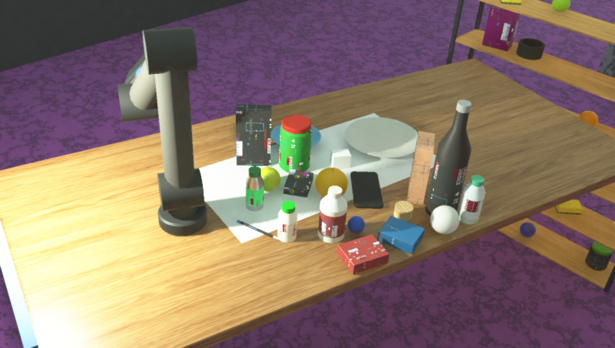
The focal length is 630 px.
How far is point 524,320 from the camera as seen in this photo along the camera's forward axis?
2345mm

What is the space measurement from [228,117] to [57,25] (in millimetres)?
2477

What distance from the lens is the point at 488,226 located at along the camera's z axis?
1.522 m

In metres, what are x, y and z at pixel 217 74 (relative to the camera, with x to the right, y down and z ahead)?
(-0.544, -0.606, 3.843)

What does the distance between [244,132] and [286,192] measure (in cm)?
19.0

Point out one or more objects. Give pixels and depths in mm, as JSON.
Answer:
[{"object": "phone", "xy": [366, 190], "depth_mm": 1597}]

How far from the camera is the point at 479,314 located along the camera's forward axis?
235.7 cm

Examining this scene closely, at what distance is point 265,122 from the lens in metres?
1.596

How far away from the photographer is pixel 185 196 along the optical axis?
1.386 m

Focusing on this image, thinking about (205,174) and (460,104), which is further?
(205,174)

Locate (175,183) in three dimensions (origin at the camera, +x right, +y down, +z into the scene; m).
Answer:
(-0.285, 0.020, 1.371)

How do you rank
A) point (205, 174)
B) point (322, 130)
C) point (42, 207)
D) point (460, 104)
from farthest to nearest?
point (322, 130) → point (205, 174) → point (42, 207) → point (460, 104)

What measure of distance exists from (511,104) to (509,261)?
83.7 centimetres

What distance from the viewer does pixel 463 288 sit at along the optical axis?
2.460 metres

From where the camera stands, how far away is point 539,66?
2373 millimetres

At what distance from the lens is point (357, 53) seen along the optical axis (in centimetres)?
419.8

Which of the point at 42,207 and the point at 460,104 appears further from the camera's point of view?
the point at 42,207

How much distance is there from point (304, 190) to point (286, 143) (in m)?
0.133
